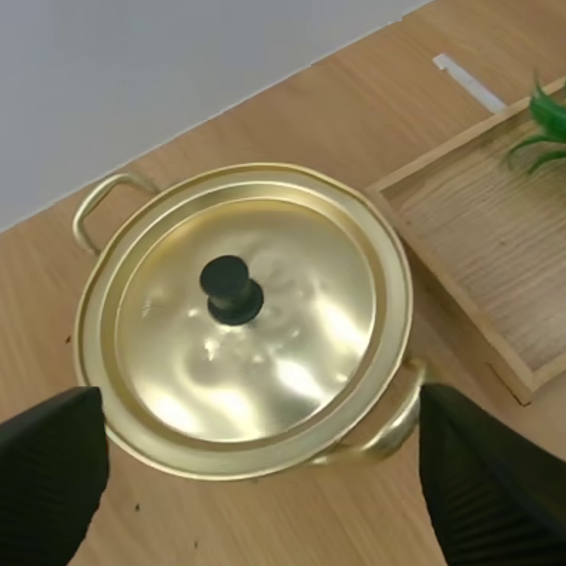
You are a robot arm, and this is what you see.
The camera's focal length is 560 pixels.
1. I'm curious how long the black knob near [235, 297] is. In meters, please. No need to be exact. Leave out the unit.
0.03
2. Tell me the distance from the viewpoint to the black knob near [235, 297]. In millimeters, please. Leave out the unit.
250
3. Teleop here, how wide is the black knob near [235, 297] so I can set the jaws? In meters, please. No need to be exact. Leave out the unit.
0.02
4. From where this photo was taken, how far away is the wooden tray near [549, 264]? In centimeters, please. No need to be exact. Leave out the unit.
33
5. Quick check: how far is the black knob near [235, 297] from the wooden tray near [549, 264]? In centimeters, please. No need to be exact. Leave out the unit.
19
